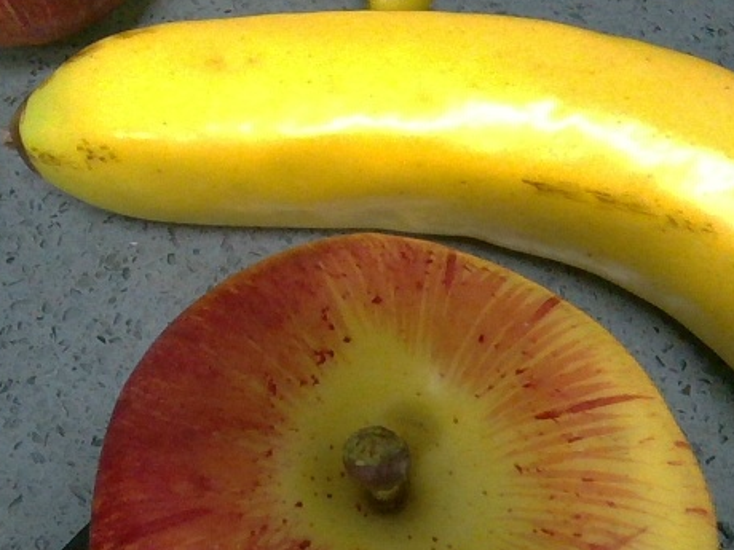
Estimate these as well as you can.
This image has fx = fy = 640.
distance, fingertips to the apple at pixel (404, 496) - 3.6 cm
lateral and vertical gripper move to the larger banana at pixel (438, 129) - 1.4 cm to the right, then 4.7 cm up
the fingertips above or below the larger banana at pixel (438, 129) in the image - below
